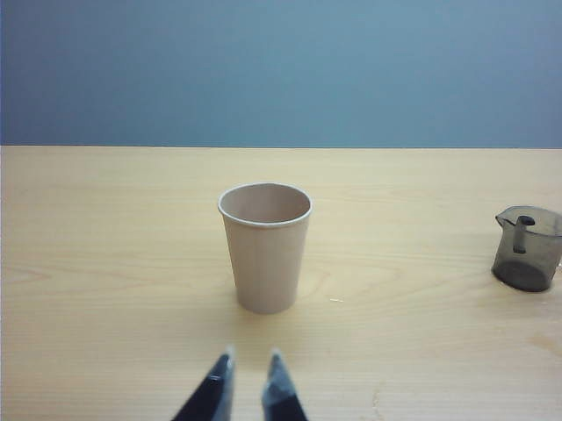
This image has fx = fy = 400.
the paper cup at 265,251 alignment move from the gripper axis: 0.4 in left and 3.6 in down
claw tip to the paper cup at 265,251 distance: 8.0 in
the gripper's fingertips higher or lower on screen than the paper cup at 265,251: lower
